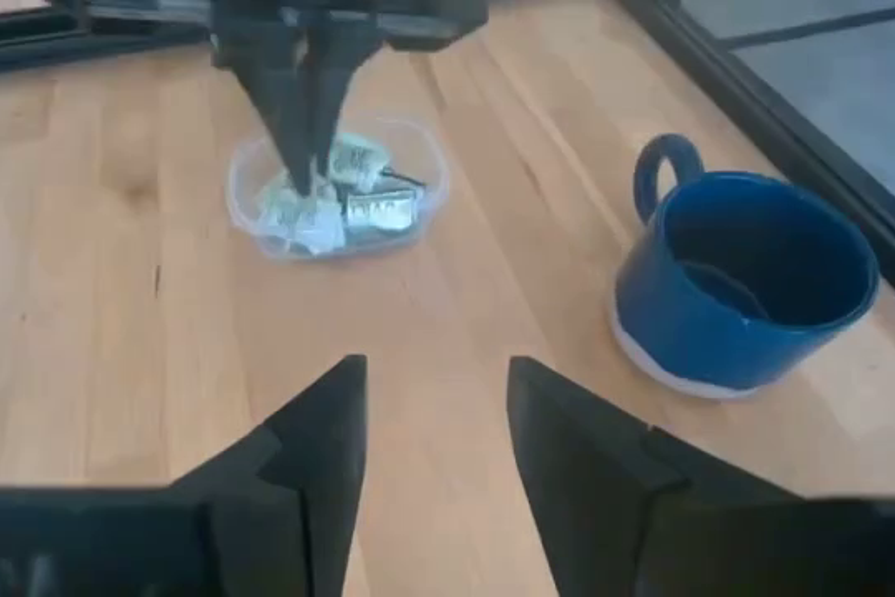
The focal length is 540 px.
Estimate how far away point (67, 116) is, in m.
0.47
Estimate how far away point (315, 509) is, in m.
0.06
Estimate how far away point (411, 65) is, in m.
0.49
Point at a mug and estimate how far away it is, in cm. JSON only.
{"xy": [749, 274], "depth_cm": 31.3}
